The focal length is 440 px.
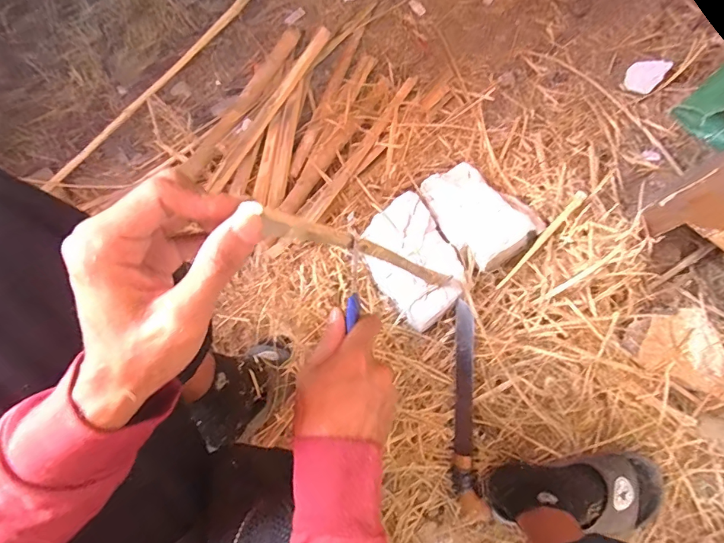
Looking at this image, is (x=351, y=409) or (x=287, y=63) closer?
(x=351, y=409)

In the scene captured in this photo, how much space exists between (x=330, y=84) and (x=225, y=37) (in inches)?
10.04

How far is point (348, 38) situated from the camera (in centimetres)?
97.1

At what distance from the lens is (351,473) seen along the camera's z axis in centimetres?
29.6

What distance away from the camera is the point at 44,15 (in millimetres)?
921

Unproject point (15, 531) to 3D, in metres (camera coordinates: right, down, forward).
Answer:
(-0.191, 0.143, 0.242)

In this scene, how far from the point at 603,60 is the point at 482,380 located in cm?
77.5

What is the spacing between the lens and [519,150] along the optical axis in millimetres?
876

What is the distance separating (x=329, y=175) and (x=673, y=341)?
651 mm

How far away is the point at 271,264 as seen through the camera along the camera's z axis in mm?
770

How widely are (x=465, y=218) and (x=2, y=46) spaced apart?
105.3 cm

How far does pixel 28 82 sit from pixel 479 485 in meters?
1.114

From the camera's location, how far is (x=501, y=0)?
1.018 metres

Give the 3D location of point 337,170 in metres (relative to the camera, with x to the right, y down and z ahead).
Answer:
(-0.047, -0.195, 0.845)

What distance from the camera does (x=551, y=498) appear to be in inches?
21.94

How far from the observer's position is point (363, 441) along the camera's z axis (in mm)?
312

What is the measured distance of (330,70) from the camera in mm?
953

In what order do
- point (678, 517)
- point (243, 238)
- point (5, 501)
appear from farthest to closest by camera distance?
1. point (678, 517)
2. point (5, 501)
3. point (243, 238)

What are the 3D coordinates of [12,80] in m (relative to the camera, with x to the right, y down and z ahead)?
(-0.690, -0.377, 0.863)

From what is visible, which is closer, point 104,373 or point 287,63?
point 104,373

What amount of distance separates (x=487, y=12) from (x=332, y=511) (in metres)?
1.088

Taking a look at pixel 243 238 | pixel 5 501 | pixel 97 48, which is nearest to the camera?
pixel 243 238

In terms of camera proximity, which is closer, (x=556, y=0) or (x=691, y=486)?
(x=691, y=486)
